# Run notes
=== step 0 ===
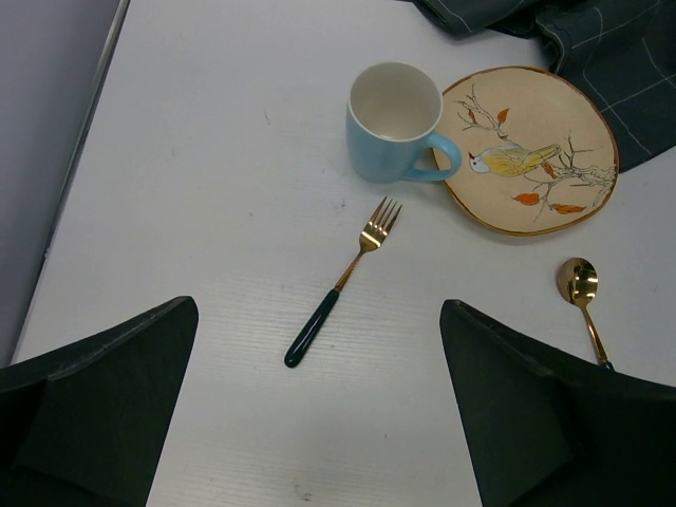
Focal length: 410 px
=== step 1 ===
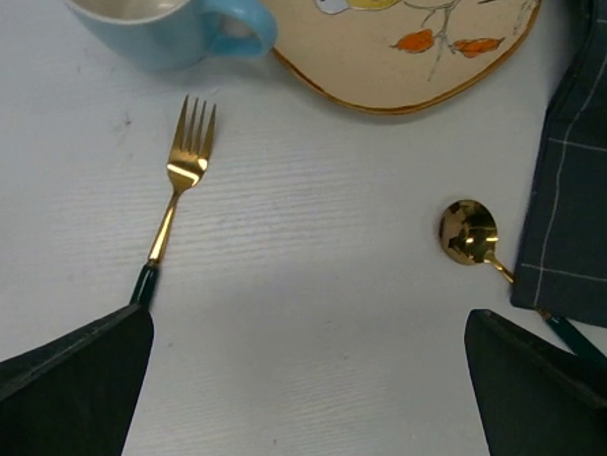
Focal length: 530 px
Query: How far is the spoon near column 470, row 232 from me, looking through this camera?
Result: 33.8 centimetres.
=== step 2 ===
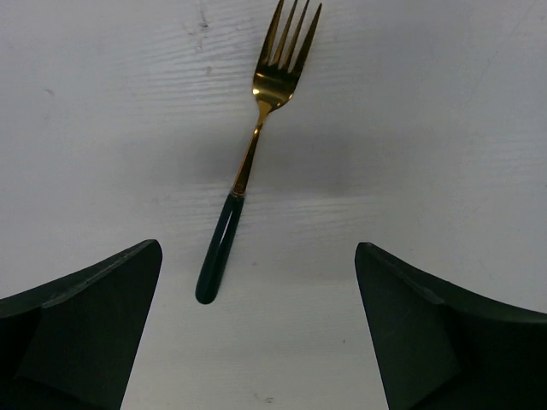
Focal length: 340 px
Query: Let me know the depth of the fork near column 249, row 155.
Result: 19.4 centimetres.
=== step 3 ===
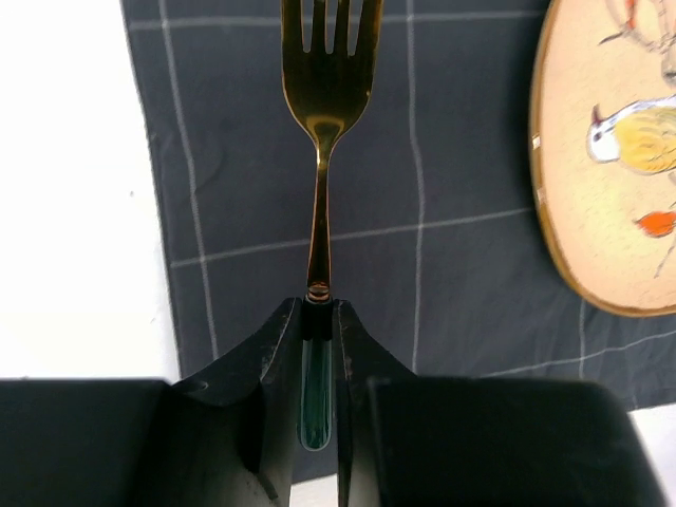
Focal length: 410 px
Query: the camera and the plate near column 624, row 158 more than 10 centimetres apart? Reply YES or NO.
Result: YES.
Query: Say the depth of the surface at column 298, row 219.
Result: 17.4 centimetres.
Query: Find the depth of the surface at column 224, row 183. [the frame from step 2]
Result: 20.2 centimetres.
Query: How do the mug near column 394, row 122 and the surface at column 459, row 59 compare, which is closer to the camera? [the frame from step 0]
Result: The mug near column 394, row 122.
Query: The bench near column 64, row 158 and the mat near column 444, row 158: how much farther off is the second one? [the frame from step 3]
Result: 3.4 centimetres.
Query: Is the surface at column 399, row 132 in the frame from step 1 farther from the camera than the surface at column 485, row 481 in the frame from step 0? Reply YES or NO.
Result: YES.
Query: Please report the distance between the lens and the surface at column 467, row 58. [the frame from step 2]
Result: 17.3 centimetres.
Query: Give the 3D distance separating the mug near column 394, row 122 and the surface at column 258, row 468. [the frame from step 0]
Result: 35.0 centimetres.
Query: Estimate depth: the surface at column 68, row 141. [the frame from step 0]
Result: 47.2 centimetres.
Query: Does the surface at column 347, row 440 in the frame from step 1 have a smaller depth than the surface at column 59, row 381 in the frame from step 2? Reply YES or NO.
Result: NO.
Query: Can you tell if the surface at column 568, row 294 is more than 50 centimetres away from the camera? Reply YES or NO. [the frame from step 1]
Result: NO.
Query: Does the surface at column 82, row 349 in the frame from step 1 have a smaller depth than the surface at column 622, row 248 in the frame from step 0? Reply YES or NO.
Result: YES.
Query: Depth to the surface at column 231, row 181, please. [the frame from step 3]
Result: 16.4 centimetres.
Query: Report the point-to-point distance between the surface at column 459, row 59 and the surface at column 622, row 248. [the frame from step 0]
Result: 27.6 centimetres.
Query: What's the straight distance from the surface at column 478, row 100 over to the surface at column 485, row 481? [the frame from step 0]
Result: 43.3 centimetres.
